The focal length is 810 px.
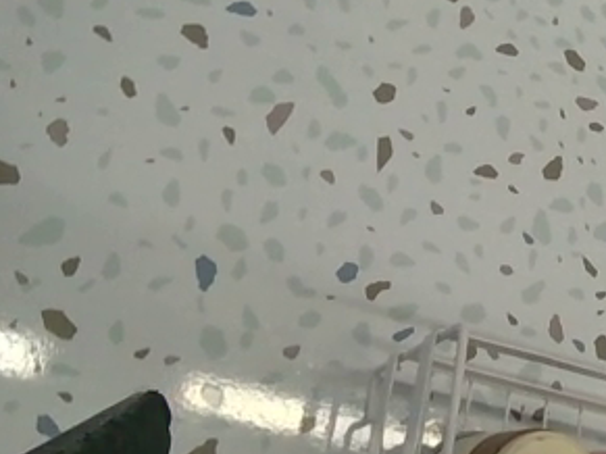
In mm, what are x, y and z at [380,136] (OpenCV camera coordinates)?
(54, -62, 563)

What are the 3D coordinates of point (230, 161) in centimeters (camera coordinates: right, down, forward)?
(-4.3, -4.1, 52.8)

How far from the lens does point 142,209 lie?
505 mm

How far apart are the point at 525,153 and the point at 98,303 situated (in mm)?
314

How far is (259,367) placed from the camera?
19.39 inches

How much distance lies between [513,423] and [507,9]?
321 millimetres

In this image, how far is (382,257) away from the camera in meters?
0.535

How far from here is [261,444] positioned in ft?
1.572

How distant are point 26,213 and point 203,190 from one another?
9.9cm

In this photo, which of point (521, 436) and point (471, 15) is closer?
point (521, 436)

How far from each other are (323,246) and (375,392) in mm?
98

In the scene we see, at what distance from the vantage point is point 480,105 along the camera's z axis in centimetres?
59.3

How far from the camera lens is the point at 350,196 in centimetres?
54.3

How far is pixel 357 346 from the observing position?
51.2cm

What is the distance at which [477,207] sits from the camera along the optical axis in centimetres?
56.6

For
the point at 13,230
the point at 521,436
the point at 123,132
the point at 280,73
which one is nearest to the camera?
the point at 521,436

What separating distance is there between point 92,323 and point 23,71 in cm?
15.5

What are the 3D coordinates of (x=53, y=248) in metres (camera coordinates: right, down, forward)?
(-0.137, 0.013, 0.485)

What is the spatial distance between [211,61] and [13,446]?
258 mm

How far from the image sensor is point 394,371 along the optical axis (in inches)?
19.42

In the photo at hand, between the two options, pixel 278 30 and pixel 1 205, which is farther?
pixel 278 30

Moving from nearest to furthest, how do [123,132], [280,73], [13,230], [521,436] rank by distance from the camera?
[521,436] → [13,230] → [123,132] → [280,73]

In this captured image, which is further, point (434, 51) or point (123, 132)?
point (434, 51)
